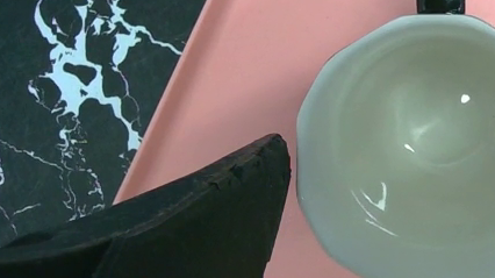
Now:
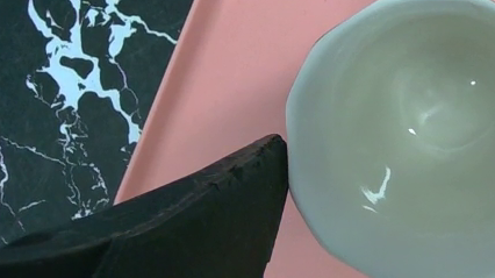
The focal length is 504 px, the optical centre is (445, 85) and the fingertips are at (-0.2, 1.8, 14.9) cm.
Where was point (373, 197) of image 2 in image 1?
[373, 207]
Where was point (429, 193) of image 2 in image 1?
[427, 202]
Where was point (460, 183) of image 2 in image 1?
[453, 196]
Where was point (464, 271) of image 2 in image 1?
[460, 274]
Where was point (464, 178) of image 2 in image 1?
[460, 189]
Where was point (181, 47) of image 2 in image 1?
[186, 57]
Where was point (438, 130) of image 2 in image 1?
[432, 146]
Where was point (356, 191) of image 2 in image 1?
[356, 201]
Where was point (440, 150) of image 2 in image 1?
[434, 165]
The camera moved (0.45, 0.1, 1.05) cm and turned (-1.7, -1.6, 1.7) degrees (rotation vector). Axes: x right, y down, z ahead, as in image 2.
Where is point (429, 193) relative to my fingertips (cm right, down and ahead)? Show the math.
In image 1: (427, 202)
Lens distortion: small
Corrected for the turn = (427, 202) rotated by (1.7, 1.6, -1.7) degrees = (444, 187)
Disparity in x = 444 − 429 = 15 px
Pixels from centre = 444 − 445 = -1 px
Depth = (focal length × move right − pixels from centre × move ahead) / disparity = (504 × 0.45 − (-1) × 1.05) / 15 = (226.8 − (-1.05)) / 15 = 227.85 / 15 = 15.2 cm
Right of the camera = (x − centre x) × depth / focal length = (429 − 445) × 15.2 / 504 = -0.5 cm
Down from the camera = (y − centre y) × depth / focal length = (193 − 85) × 15.2 / 504 = 3.3 cm
Offset = (right, down, depth) − fingertips = (-0.5, 3.3, 15.2) − (-0.2, 1.8, 14.9) = (-0.3, 1.5, 0.3) cm
Between the fingers? maybe
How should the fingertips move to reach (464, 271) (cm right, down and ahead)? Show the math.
In image 1: (460, 274)
Lens distortion: small
Corrected for the turn = (460, 274) rotated by (1.7, 1.6, -1.7) degrees = (479, 257)
Disparity in x = 479 − 464 = 15 px
Pixels from centre = 479 − 445 = 34 px
Depth = (focal length × move right − pixels from centre × move ahead) / disparity = (504 × 0.45 − 34 × 1.05) / 15 = (226.8 − 35.7) / 15 = 191.1 / 15 = 12.7 cm
Right of the camera = (x − centre x) × depth / focal length = (464 − 445) × 12.7 / 504 = 0.5 cm
Down from the camera = (y − centre y) × depth / focal length = (271 − 85) × 12.7 / 504 = 4.7 cm
Offset = (right, down, depth) − fingertips = (0.5, 4.7, 12.7) − (-0.2, 1.8, 14.9) = (0.7, 2.9, -2.2) cm
Between the fingers? maybe
